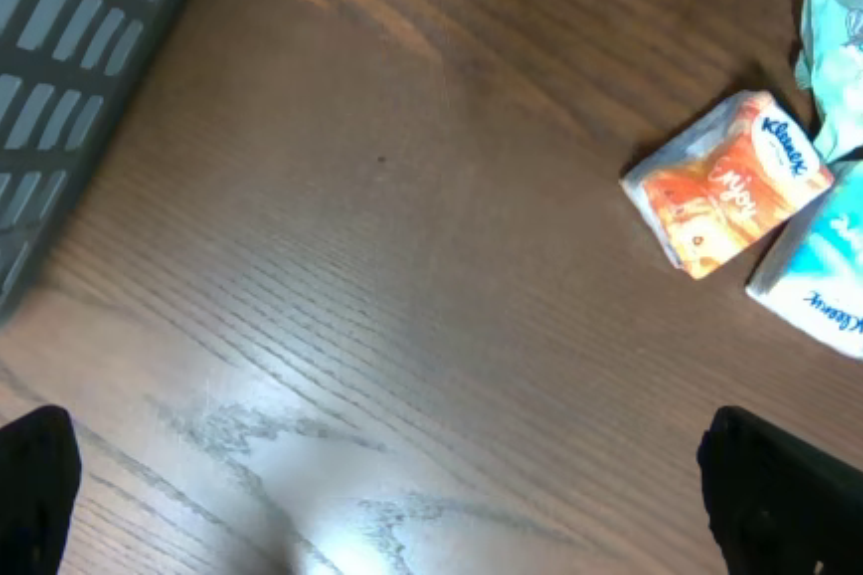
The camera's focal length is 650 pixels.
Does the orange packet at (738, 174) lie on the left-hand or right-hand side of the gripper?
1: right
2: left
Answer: 1
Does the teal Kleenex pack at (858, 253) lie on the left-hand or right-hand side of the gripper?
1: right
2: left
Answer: 1
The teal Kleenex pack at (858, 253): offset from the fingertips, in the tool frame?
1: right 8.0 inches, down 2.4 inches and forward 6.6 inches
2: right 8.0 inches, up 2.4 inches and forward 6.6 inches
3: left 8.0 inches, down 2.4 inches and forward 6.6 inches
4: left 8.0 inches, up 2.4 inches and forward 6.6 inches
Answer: 1
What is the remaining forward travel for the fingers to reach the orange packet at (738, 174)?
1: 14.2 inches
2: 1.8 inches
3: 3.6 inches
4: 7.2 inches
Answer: 4
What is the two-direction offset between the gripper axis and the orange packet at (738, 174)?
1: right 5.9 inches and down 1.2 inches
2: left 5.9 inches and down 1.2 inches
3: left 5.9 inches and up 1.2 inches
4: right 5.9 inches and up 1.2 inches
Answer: 1
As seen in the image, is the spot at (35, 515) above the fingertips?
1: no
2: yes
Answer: 1
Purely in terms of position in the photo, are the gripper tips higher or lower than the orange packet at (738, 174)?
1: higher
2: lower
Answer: 2
